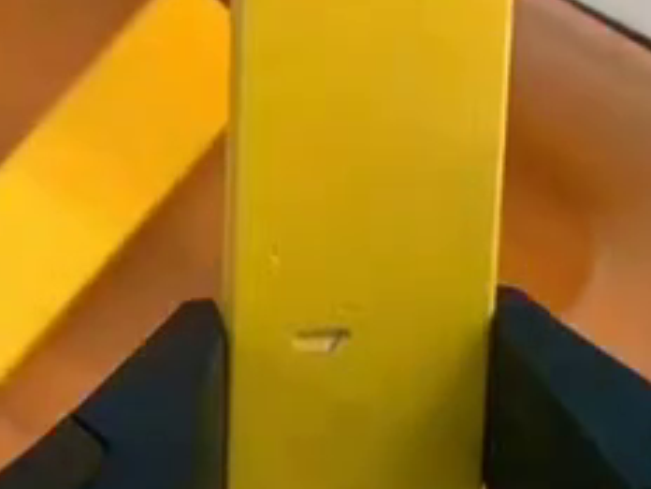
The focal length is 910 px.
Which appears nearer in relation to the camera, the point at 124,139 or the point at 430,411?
the point at 430,411

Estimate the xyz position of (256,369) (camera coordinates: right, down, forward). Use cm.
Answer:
(-0.7, 1.2, 9.3)

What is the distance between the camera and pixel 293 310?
0.093 meters

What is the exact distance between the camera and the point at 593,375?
0.085 meters

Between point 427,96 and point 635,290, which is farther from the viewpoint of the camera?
point 635,290

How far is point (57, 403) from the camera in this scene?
203 millimetres

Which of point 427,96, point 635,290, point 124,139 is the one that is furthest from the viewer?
point 635,290

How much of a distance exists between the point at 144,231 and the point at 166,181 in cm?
1.9

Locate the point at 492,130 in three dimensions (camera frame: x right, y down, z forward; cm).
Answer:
(1.7, -1.2, 9.3)

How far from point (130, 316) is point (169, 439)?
5.42 inches

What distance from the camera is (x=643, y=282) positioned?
0.215m

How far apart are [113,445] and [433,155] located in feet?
0.140

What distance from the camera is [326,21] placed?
9.0 centimetres

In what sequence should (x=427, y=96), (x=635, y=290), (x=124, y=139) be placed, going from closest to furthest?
(x=427, y=96), (x=124, y=139), (x=635, y=290)

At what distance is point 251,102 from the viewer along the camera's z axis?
90mm

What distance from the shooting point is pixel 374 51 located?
91 mm

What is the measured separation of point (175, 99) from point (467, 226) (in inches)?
4.41

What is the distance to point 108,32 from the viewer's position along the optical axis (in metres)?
0.202

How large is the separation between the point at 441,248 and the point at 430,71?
18 mm

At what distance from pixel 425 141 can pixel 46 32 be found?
136 millimetres

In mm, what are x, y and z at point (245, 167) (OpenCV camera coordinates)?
(-8, -8, 91)

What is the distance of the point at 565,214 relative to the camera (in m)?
0.219

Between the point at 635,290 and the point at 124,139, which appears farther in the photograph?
the point at 635,290
